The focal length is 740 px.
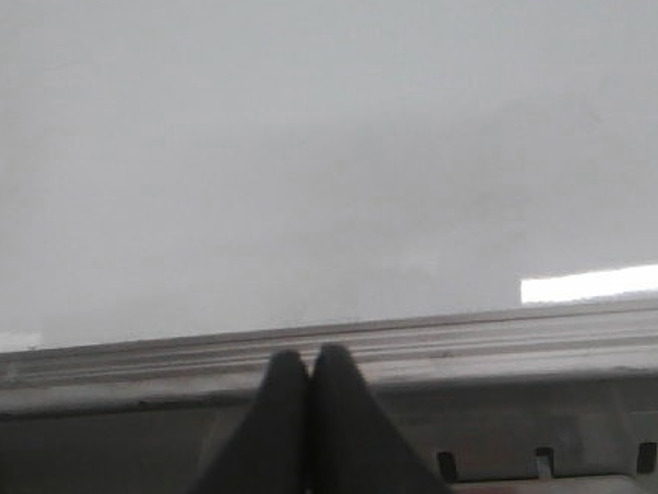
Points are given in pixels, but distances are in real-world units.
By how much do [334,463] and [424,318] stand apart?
12.4cm

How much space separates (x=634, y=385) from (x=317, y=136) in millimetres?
107

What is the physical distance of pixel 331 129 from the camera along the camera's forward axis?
211 millimetres

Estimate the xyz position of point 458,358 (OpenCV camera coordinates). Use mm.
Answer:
(34, 30, 201)

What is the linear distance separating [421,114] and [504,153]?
25 mm

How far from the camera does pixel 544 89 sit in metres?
0.198

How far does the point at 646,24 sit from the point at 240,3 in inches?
4.43

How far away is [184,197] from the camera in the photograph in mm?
220

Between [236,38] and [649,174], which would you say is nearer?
[649,174]

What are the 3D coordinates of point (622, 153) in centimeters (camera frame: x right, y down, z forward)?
(7.6, -2.4, 19.4)

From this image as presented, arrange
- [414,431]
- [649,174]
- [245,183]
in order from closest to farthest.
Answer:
[649,174] → [245,183] → [414,431]

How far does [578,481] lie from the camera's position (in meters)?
0.316

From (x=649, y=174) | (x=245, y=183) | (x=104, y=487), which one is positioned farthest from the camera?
(x=104, y=487)

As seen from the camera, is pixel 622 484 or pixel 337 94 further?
pixel 622 484

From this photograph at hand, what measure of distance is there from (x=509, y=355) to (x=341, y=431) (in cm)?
11.9

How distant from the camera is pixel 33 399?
0.227 m

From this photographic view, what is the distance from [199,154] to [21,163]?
0.196 ft

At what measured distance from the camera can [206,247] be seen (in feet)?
0.716

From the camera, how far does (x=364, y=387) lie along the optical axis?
0.329 ft

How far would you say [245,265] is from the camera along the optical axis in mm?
216

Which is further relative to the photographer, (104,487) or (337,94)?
(104,487)

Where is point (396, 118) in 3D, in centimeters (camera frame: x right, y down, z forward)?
(1.9, -3.6, 20.7)

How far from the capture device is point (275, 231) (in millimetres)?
214
